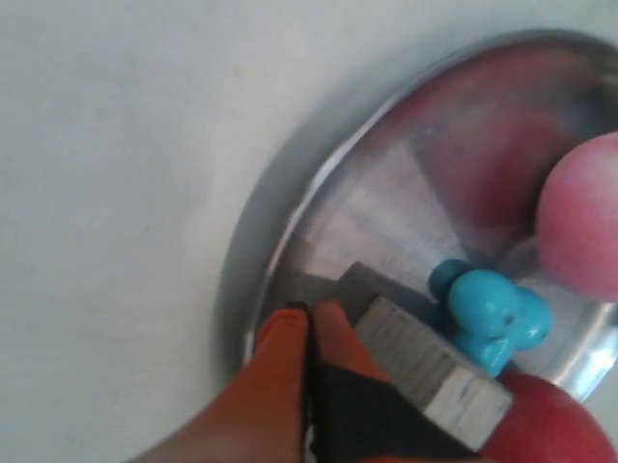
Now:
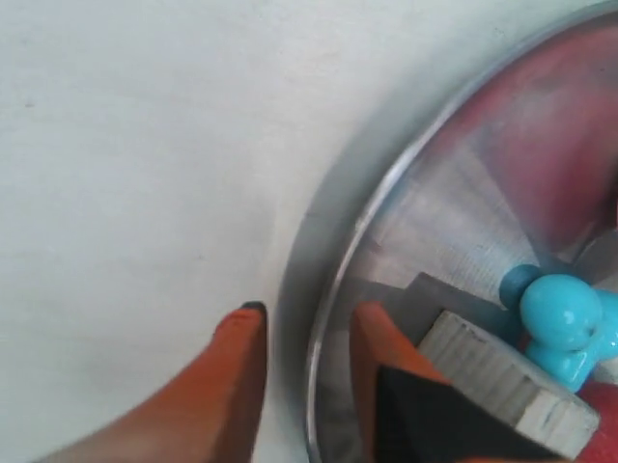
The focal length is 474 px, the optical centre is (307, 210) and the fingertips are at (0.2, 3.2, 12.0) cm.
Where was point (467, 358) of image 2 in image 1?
[396, 337]
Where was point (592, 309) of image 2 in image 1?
[512, 302]
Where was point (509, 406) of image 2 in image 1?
[429, 378]
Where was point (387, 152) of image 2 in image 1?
[325, 147]
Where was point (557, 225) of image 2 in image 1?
[483, 226]
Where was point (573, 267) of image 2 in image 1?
[497, 265]
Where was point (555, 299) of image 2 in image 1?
[480, 292]
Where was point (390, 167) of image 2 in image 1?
[324, 160]
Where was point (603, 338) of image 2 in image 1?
[521, 328]
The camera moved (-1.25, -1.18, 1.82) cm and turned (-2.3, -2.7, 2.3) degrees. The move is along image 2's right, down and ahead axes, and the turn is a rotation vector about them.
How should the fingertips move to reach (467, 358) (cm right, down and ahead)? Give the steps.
In image 1: (396, 337)
Lens distortion: small
With the camera's turn undone = (396, 337) rotated by (2.3, 2.7, -2.3) degrees = (423, 314)
Shift in x = 423 - 467 = -44 px
Pixels from centre = 423 - 307 = 116 px
Depth = (focal length * move right - pixels from centre * move ahead) / shift = (474 * (-1.25) - 116 * 1.82) / (-44) = (-592.5 - 211.12) / (-44) = -803.62 / (-44) = 18.3 cm
Right of the camera = (x - centre x) * depth / focal length = (467 - 307) * 18.3 / 474 = 6.2 cm
Down from the camera = (y - centre y) * depth / focal length = (358 - 210) * 18.3 / 474 = 5.7 cm
Offset = (right, down, depth) - fingertips = (6.2, 5.7, 18.3) - (0.2, 3.2, 12.0) = (6.0, 2.5, 6.3) cm
Between the fingers? no
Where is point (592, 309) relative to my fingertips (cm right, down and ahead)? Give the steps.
In image 1: (512, 302)
Lens distortion: small
With the camera's turn undone = (512, 302) rotated by (2.3, 2.7, -2.3) degrees = (541, 275)
Shift in x = 541 - 592 = -51 px
Pixels from centre = 541 - 307 = 234 px
Depth = (focal length * move right - pixels from centre * move ahead) / shift = (474 * (-1.25) - 234 * 1.82) / (-51) = (-592.5 - 425.88) / (-51) = -1018.38 / (-51) = 20.0 cm
Right of the camera = (x - centre x) * depth / focal length = (592 - 307) * 20.0 / 474 = 12.0 cm
Down from the camera = (y - centre y) * depth / focal length = (309 - 210) * 20.0 / 474 = 4.2 cm
Offset = (right, down, depth) - fingertips = (12.0, 4.2, 20.0) - (0.2, 3.2, 12.0) = (11.8, 1.0, 8.0) cm
Between the fingers? no
